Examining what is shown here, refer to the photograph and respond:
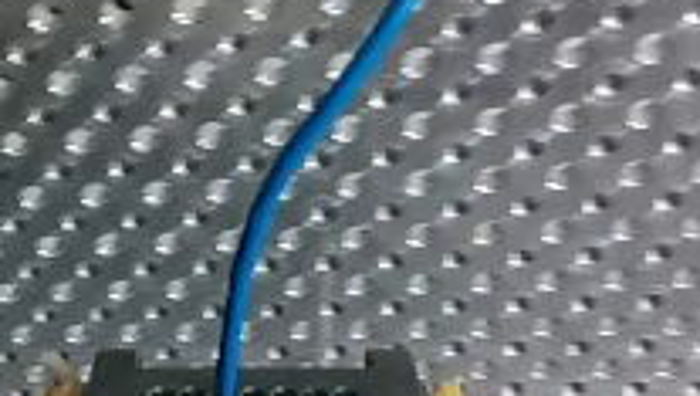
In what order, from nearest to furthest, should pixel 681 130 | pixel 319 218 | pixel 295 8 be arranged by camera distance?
pixel 295 8, pixel 681 130, pixel 319 218

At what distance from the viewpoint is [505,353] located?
350 millimetres

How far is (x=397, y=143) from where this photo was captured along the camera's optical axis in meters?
0.299

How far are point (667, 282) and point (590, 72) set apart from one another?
8.2 cm

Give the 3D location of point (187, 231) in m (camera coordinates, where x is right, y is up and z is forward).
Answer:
(-0.051, -0.010, 0.319)

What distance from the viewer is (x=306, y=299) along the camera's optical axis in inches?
13.19

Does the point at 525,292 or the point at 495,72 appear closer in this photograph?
the point at 495,72

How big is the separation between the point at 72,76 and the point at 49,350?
114 millimetres

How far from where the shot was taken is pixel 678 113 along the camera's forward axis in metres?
0.293

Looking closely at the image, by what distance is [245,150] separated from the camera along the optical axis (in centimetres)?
30.1

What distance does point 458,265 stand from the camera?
1.071 feet

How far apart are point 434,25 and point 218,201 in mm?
85

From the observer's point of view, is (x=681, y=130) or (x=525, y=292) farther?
(x=525, y=292)

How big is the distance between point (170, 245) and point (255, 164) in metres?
0.044

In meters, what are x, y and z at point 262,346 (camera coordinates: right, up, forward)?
(-0.030, -0.051, 0.349)

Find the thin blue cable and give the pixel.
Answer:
[309, 150]

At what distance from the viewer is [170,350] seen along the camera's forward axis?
13.89 inches

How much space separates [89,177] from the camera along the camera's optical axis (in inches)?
12.08
